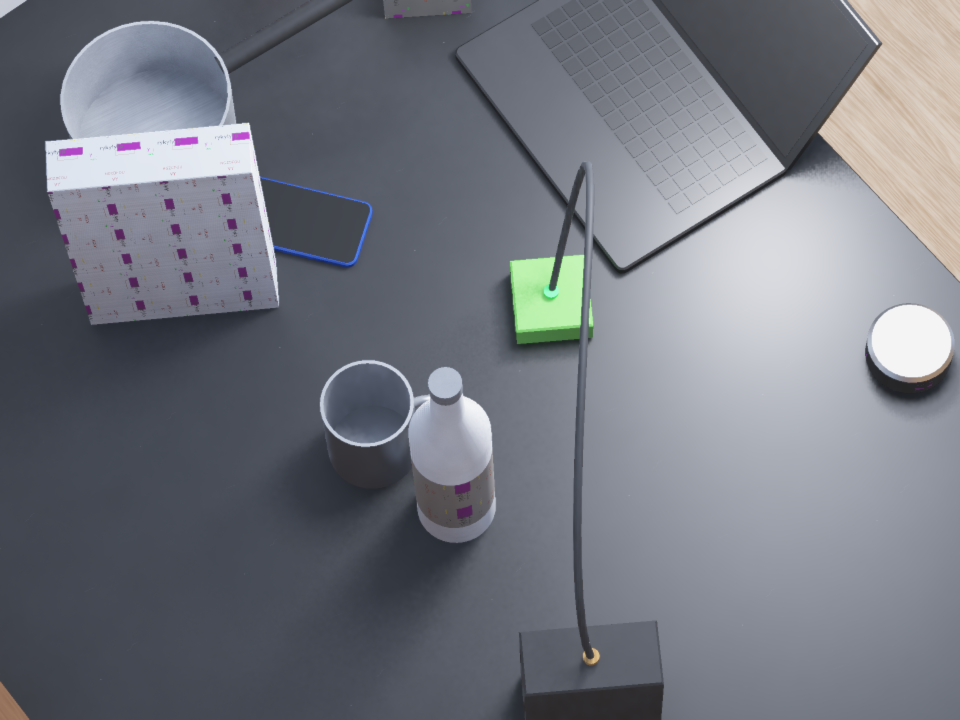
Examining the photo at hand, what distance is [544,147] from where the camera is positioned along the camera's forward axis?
3.287 m

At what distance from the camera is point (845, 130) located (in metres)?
4.351

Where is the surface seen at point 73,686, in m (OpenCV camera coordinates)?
(-0.386, 0.310, 3.082)

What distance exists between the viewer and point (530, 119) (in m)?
3.301

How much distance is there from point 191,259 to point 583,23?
510 mm

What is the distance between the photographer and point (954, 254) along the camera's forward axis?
14.019ft

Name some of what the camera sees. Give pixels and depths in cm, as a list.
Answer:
- mug (369,423): 317.9 cm
- can (909,348): 316.2 cm

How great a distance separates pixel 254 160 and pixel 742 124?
548 mm

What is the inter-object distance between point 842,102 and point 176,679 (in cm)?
163.6

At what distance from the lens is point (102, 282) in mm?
3148

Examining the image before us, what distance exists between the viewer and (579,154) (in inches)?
129.25

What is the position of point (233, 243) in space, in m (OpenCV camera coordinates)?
(-0.235, -0.111, 3.096)

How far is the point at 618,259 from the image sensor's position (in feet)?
10.612

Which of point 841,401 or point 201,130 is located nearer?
point 201,130

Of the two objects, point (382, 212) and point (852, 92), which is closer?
point (382, 212)

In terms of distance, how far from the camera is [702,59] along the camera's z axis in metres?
3.319

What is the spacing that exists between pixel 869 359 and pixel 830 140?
1.212m

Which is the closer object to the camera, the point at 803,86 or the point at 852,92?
the point at 803,86
